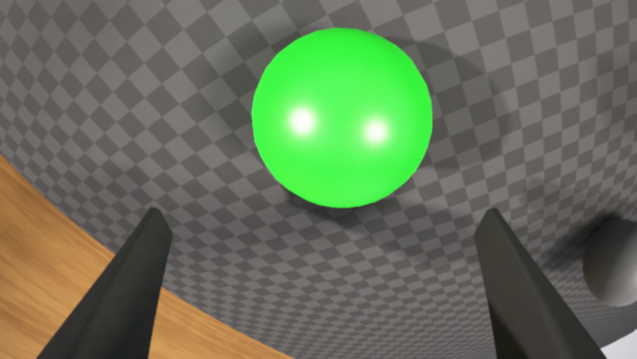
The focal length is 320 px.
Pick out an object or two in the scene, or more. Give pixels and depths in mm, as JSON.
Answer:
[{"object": "ball", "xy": [341, 117], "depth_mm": 62}]

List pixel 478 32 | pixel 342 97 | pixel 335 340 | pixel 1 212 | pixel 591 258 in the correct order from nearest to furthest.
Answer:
pixel 342 97 → pixel 478 32 → pixel 591 258 → pixel 335 340 → pixel 1 212

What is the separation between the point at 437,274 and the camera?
0.612 ft

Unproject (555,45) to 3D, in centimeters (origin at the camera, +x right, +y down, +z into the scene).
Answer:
(8.4, -4.8, 8.7)

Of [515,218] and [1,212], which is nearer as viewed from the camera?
[515,218]

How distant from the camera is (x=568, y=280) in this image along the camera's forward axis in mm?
208

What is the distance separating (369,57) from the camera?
6.4cm

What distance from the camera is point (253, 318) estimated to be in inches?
9.30

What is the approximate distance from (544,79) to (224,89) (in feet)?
0.38

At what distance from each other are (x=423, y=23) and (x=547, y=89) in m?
0.06

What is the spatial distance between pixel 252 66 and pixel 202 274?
14.3 centimetres

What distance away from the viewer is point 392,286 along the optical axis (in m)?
0.20

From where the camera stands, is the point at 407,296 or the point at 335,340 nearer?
the point at 407,296

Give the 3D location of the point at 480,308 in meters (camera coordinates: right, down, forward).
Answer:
(0.133, 0.106, 0.229)

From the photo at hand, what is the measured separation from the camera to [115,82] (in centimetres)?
10.1

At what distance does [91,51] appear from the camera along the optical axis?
0.09 m

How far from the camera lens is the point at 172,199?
143mm

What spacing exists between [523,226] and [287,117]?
156 mm
